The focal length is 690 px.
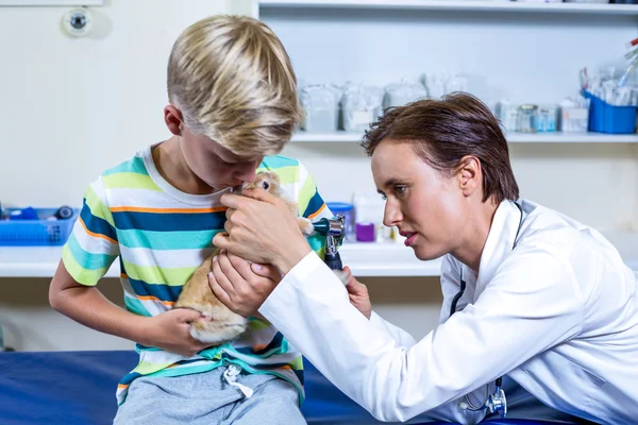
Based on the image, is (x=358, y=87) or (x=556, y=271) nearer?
(x=556, y=271)

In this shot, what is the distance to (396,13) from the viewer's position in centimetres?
278

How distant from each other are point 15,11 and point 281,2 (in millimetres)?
1049

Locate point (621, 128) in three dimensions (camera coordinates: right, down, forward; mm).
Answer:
(1215, -339, 2785)

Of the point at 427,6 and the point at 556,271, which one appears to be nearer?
the point at 556,271

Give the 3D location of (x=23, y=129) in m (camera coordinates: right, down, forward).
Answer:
(-1.19, -0.34, 2.79)

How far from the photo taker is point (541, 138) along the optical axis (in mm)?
2688

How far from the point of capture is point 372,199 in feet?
9.24

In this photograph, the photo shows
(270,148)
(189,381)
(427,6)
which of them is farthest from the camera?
(427,6)

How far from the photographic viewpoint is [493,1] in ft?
8.60

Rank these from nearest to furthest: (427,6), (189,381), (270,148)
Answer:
(270,148) < (189,381) < (427,6)

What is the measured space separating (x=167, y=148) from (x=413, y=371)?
2.17 feet

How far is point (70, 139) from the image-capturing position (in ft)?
9.20

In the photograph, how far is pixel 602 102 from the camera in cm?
279

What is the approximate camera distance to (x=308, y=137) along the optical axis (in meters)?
2.65

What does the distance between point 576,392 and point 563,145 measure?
1.80m

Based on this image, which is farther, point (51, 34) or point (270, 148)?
point (51, 34)

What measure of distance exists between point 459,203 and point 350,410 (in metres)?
0.63

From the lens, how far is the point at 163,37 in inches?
108

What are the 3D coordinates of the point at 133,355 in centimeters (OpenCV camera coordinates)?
(-56, 43, 210)

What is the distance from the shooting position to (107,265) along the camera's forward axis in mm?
1438

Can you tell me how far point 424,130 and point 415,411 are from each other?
0.53 meters

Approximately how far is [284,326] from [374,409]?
22cm
